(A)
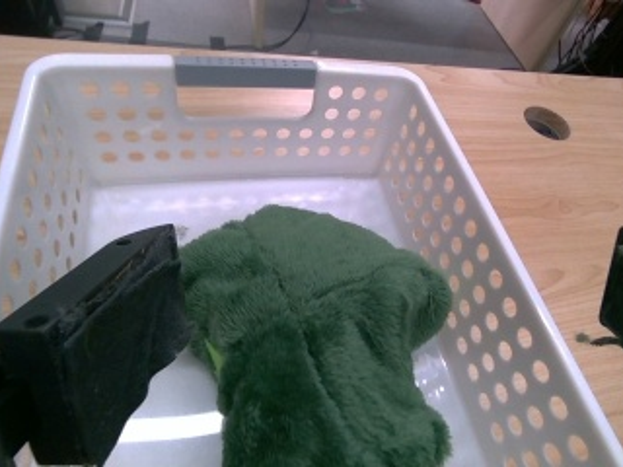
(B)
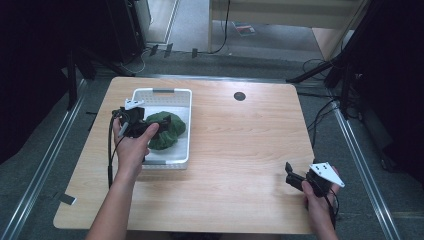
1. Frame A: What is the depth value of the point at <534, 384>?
17.5 cm
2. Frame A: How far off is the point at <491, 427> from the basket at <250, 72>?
22.8 cm
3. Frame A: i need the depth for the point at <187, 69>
23.3 cm
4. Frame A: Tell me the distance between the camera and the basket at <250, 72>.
24.1 cm
